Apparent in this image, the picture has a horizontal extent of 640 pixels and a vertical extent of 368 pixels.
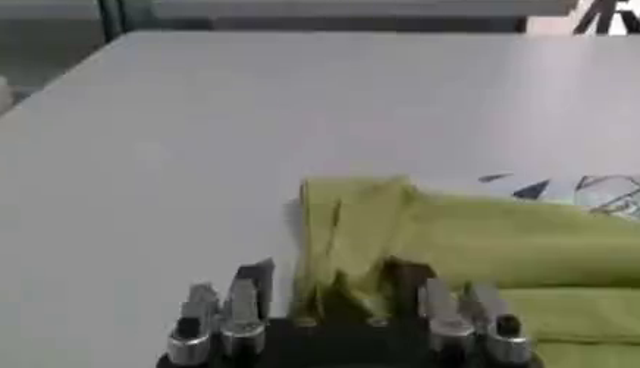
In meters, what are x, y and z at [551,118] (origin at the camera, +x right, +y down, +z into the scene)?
(0.180, -0.052, 0.379)

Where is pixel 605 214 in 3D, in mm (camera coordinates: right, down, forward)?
(153, 16, 266)

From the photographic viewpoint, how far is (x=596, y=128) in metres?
0.364

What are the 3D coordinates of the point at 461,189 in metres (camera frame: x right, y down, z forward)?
(0.085, 0.003, 0.295)

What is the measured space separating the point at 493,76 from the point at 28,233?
39.7cm

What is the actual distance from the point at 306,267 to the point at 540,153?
19.8cm

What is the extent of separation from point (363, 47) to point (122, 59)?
0.867 feet

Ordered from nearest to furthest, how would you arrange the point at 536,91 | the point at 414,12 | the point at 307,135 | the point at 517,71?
the point at 307,135, the point at 536,91, the point at 517,71, the point at 414,12

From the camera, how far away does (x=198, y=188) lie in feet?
0.979

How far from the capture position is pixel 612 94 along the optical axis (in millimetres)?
417

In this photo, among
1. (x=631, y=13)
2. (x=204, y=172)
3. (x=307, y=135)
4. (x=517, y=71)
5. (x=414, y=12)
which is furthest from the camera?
(x=631, y=13)

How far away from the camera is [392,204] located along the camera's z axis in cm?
25.8

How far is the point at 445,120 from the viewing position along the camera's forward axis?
14.84 inches

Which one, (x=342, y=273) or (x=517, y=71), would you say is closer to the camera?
(x=342, y=273)

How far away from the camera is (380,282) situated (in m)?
0.216

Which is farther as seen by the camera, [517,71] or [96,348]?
[517,71]

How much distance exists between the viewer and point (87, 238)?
0.845 feet

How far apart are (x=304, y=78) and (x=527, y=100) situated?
0.647ft

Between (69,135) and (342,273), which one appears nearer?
(342,273)

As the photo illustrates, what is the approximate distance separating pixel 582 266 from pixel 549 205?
1.85 inches

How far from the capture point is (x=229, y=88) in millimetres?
437

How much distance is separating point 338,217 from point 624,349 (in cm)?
13.0

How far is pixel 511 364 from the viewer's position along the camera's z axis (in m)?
0.131
